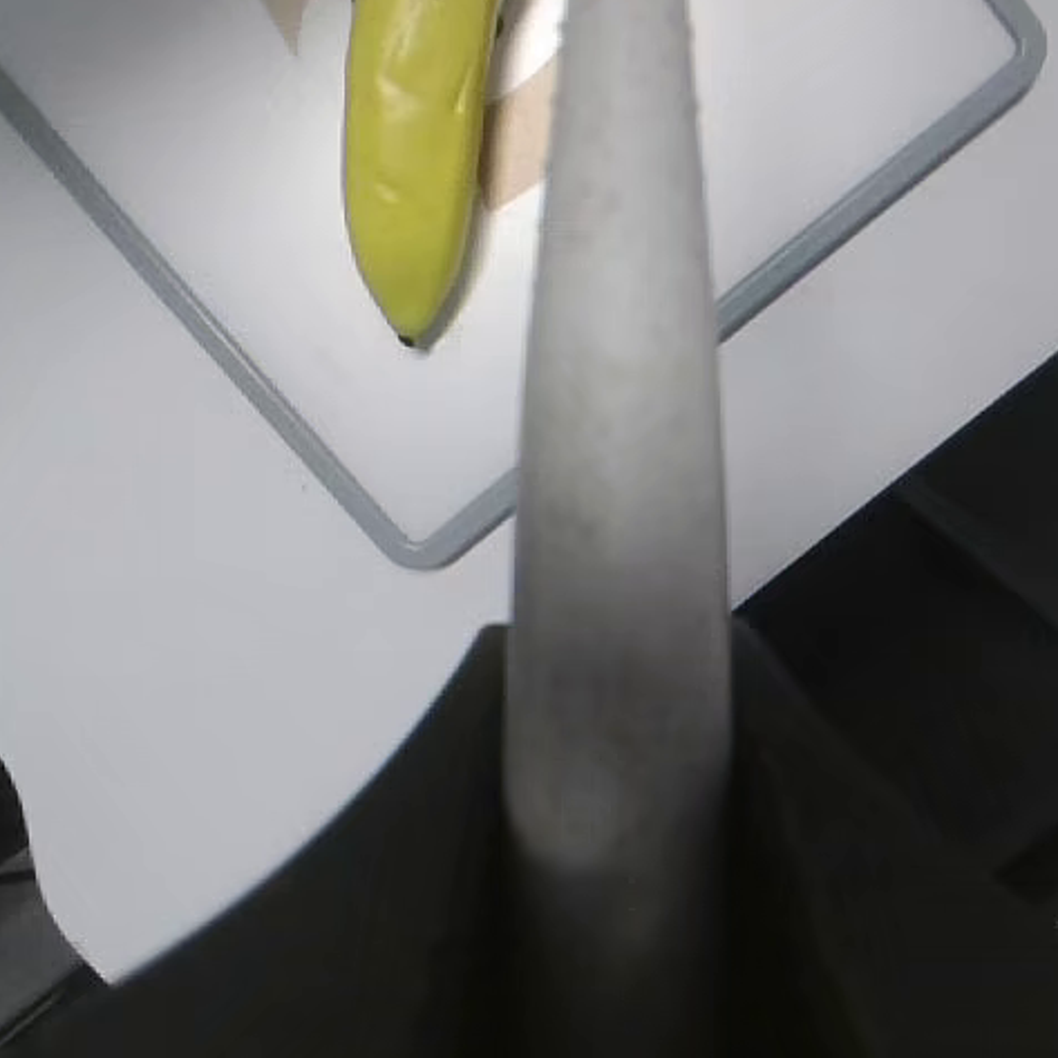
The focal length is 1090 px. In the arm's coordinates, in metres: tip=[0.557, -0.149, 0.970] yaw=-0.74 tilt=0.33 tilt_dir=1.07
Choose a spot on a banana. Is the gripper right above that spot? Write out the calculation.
Banana: pixel (423, 39)
Spot straight below the gripper: (618, 710)
Error right in the image ≈ -0.053 m
Error up in the image ≈ 0.113 m
Image right, in the arm's axes = (cos(yaw), sin(yaw)) = (cos(-0.74), sin(-0.74)) = (0.738, -0.674)
Image up, in the arm's axes = (-sin(yaw), cos(yaw)) = (0.674, 0.738)
Move = error right × image right + error up × image up = -0.053 × (0.738, -0.674) + 0.113 × (0.674, 0.738) = (0.037, 0.119) m
Target = tip + move = (0.557, -0.149) + (0.037, 0.119) = (0.594, -0.030) m
Length of the move = √(0.037² + 0.119²) = 0.125 m
Lined up (within 0.02 m)? 0.125 ≥ 0.02, so no
